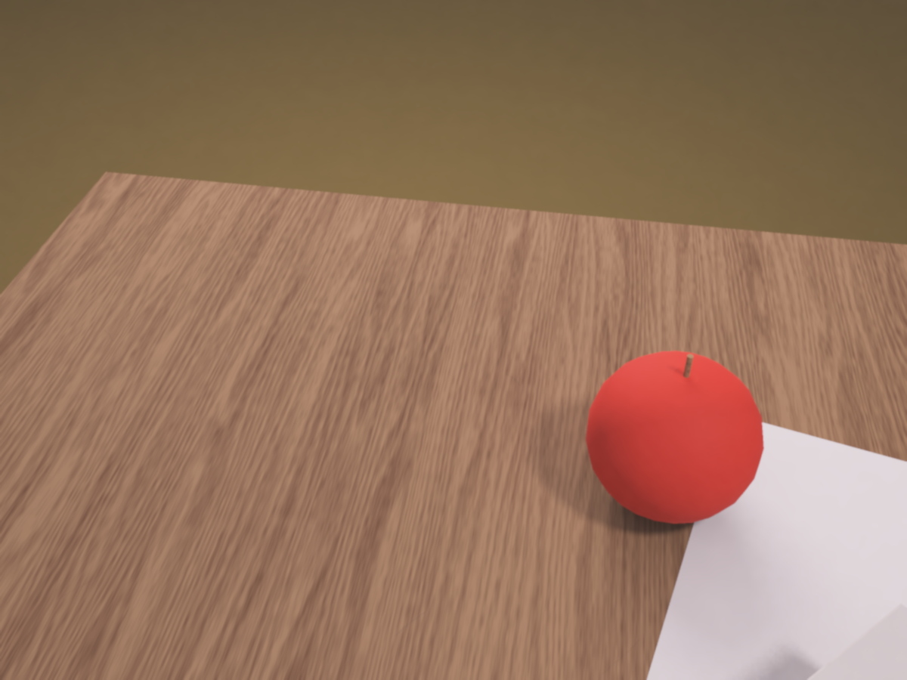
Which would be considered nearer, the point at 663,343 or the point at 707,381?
the point at 707,381

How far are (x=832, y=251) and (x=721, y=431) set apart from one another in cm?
25.3

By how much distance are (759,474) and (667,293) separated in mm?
138

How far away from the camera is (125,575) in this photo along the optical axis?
1.306 ft

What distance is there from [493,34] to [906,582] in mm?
2277

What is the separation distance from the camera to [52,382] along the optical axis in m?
0.487

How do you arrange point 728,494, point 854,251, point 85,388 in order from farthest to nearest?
point 854,251 > point 85,388 > point 728,494

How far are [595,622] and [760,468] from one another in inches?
4.61

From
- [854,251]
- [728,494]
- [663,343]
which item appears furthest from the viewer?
[854,251]

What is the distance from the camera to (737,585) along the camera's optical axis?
1.306ft

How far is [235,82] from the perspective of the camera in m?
2.263

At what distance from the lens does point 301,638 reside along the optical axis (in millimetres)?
377

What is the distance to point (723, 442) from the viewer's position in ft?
1.256

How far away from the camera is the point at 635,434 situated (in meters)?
0.388

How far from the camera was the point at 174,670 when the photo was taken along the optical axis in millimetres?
365

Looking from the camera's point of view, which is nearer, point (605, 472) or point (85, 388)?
point (605, 472)

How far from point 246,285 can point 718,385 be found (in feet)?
0.902

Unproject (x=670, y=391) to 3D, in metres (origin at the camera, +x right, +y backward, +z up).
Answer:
(0.085, -0.390, -0.020)

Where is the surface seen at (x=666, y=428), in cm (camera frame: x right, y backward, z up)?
(8.2, -38.3, -3.4)

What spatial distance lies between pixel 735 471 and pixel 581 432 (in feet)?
0.305

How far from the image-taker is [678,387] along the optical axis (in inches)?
15.40

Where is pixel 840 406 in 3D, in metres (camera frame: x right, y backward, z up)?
(0.187, -0.482, -0.032)
